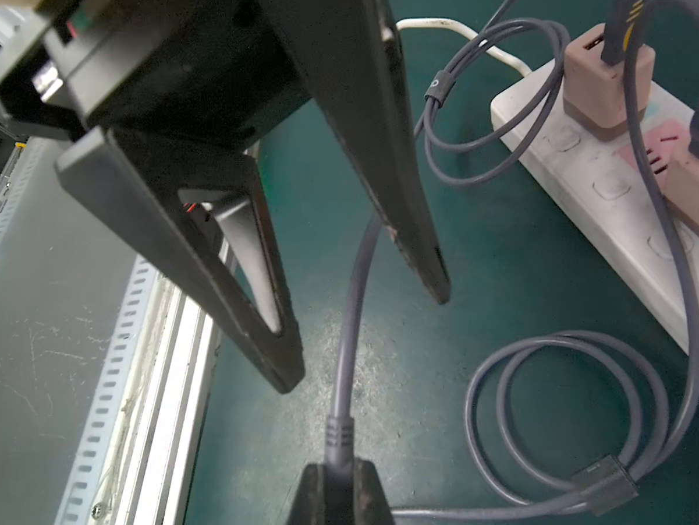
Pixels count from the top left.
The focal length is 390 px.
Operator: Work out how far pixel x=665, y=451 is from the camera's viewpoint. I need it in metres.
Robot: Roughly 0.189 m.
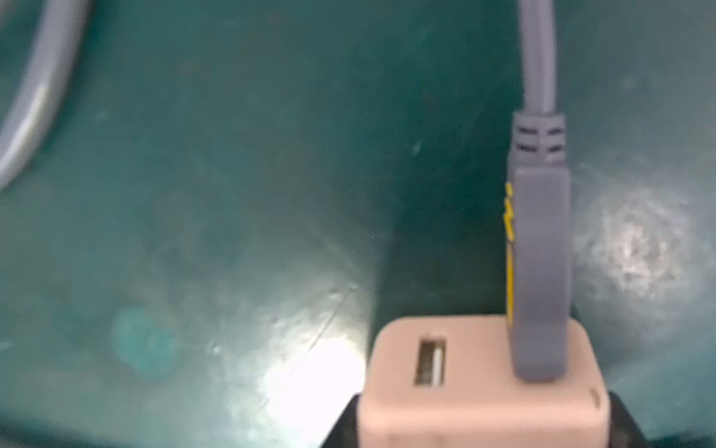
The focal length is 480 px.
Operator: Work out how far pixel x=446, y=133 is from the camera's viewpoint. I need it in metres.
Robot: Roughly 0.084 m.
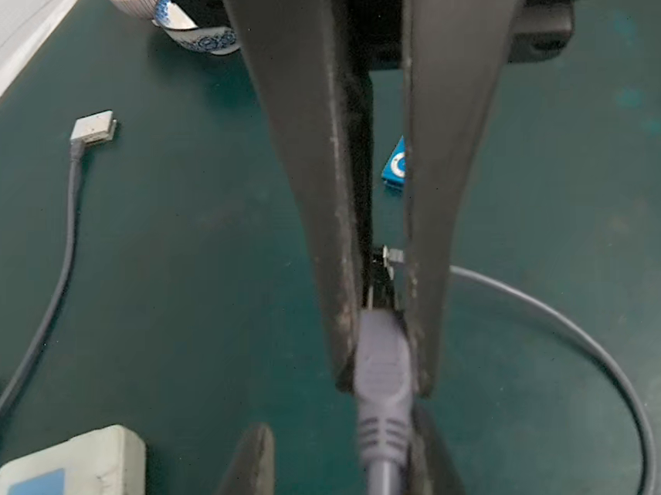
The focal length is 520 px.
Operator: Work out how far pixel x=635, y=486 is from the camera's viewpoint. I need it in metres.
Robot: Roughly 0.261 m.
